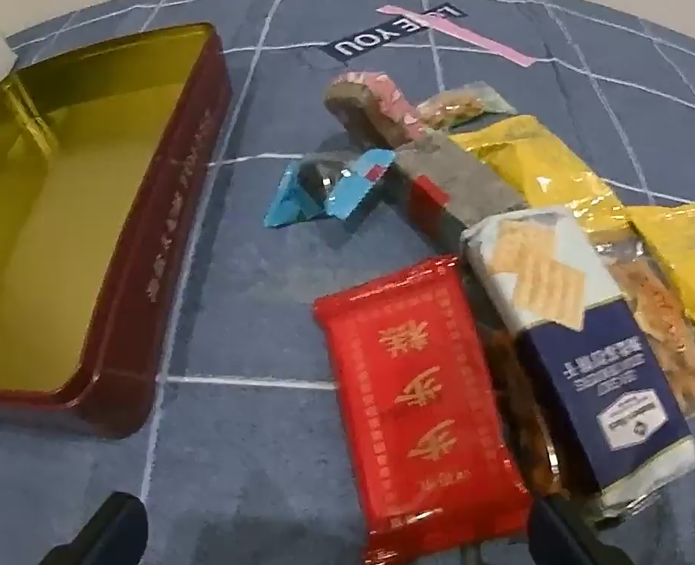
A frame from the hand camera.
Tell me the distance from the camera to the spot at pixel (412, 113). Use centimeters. 21.2 centimeters
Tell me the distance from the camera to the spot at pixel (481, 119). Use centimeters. 25.3 centimeters
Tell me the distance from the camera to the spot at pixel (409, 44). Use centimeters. 30.3 centimeters
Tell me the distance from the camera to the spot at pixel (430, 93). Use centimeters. 26.7 centimeters
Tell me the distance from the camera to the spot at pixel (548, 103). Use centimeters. 26.5 centimeters
